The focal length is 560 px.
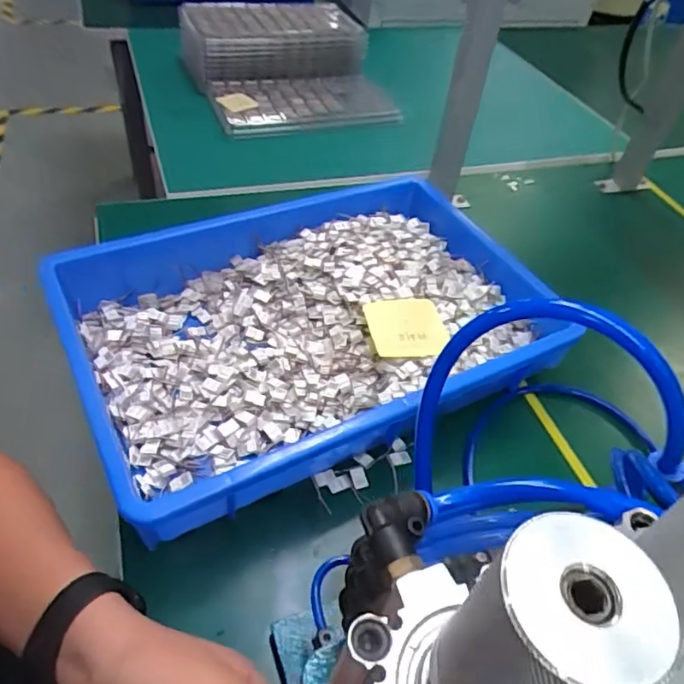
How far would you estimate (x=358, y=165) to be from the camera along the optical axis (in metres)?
0.971

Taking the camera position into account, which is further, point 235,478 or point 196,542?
point 196,542

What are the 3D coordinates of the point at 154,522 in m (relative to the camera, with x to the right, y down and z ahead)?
(-0.124, 0.119, 0.373)

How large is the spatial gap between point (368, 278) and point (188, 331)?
0.191 metres

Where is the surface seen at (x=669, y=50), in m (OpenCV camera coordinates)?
(0.495, -0.442, 0.855)

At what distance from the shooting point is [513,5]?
1430mm

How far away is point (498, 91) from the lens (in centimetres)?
127.2

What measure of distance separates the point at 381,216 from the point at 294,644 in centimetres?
47.0

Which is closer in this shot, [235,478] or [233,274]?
[235,478]

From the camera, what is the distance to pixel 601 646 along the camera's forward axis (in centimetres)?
8.9

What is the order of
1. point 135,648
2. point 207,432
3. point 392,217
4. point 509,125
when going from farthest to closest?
point 509,125 → point 392,217 → point 207,432 → point 135,648

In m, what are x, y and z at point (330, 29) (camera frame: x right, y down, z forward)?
(-0.019, -0.525, 0.949)

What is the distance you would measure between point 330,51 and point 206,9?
0.227 meters

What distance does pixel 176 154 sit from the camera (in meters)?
1.420

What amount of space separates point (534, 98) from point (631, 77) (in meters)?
0.421

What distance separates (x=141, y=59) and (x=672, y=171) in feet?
3.614

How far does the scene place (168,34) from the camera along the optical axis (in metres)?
1.103

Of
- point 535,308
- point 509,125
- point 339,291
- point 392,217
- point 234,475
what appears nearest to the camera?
point 535,308

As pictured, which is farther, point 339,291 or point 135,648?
point 339,291

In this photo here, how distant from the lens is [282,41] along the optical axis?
95.0 cm

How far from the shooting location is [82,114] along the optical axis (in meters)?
2.041

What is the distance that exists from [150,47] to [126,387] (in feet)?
3.160

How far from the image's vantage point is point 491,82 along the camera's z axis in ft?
4.116
